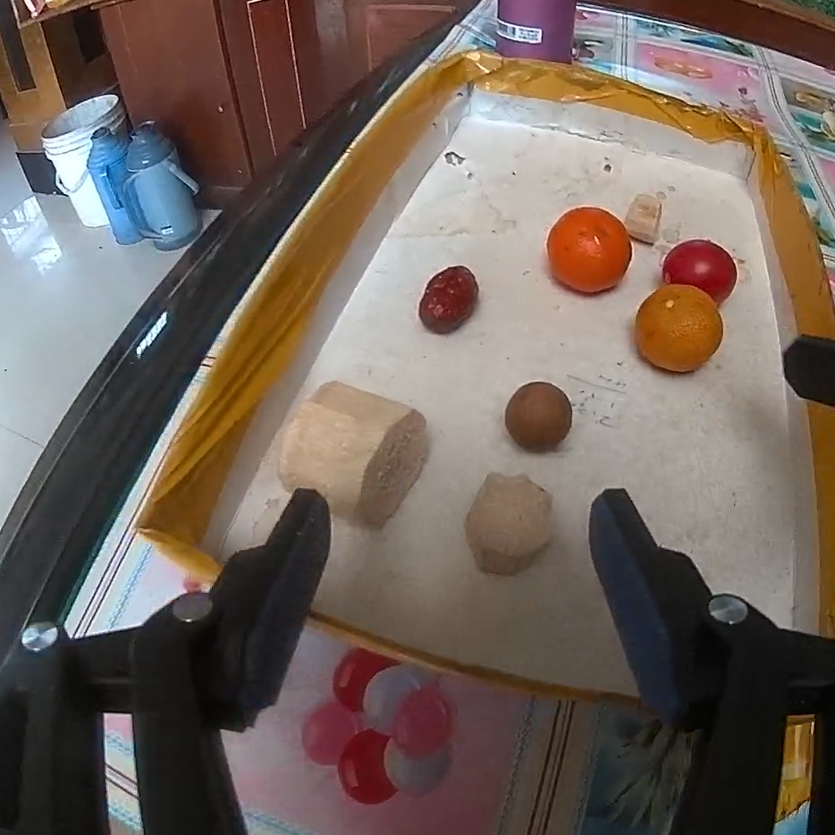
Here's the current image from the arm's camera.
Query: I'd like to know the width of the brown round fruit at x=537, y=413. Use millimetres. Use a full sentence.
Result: The real width of the brown round fruit at x=537, y=413 is roughly 21 millimetres.
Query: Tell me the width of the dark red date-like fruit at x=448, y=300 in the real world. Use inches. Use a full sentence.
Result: For the dark red date-like fruit at x=448, y=300, the width is 0.8 inches.
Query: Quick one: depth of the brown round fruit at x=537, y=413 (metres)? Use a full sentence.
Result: In this image, the depth of the brown round fruit at x=537, y=413 is roughly 0.165 metres.
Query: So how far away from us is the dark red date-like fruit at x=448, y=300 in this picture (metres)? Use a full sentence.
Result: The distance from the camera to the dark red date-like fruit at x=448, y=300 is 0.201 metres.
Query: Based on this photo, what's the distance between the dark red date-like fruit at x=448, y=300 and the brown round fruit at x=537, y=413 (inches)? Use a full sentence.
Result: The Euclidean distance from the dark red date-like fruit at x=448, y=300 to the brown round fruit at x=537, y=413 measures 2.3 inches.
